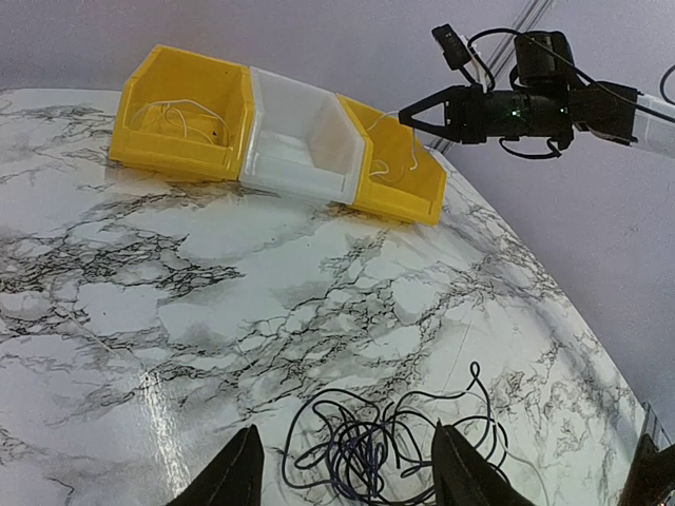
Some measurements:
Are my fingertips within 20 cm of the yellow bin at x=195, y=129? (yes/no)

No

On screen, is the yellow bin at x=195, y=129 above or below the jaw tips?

Above

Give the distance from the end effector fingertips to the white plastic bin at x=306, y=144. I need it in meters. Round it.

Approximately 0.43 m

